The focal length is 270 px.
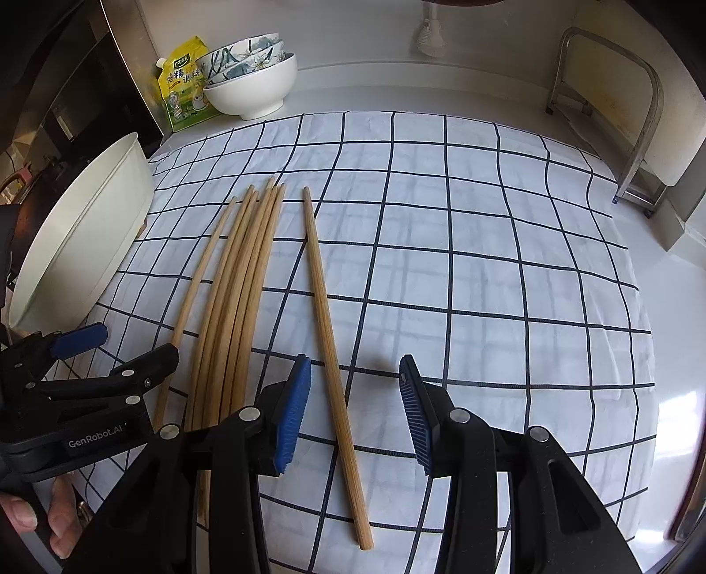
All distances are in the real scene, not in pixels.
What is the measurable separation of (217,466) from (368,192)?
189mm

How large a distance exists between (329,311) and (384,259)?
0.046 meters

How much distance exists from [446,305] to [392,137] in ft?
0.528

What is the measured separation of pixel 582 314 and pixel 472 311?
78 mm

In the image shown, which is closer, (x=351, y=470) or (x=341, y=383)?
(x=351, y=470)

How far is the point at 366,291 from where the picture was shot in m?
0.152

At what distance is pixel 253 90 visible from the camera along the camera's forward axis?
0.785 ft

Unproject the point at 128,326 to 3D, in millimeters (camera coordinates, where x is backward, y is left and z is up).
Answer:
(-161, 183, -21)

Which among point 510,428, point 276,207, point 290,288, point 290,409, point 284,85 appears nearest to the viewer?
point 290,409

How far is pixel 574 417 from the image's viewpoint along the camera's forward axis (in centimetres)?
10.0

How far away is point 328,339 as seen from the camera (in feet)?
0.460

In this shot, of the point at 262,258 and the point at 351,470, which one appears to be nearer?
the point at 351,470

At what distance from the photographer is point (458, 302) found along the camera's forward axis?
0.466 ft

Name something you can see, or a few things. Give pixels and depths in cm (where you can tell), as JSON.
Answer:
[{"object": "lone chopstick", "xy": [328, 335], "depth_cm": 14.1}, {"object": "yellow seasoning pouch", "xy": [185, 88]}, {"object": "back stand stacked bowls", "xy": [251, 84], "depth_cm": 22.9}, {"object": "metal rack", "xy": [618, 115]}]

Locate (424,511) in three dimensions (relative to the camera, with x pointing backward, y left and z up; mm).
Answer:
(-95, -33, -98)

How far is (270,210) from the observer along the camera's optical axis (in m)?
0.188

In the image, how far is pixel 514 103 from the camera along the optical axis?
0.269 metres

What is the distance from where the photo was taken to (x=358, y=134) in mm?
214
